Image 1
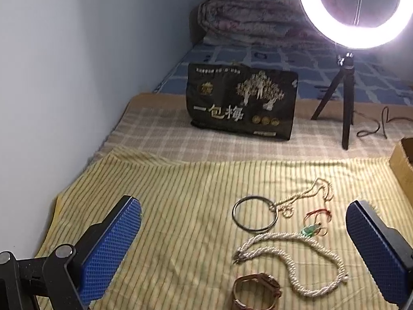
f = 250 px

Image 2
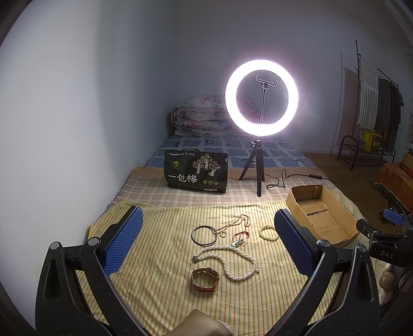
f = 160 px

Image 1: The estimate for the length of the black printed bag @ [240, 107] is 23.7cm.
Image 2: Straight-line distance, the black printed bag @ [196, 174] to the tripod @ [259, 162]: 23.1cm.
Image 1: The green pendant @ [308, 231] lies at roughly 33.8cm from the camera.
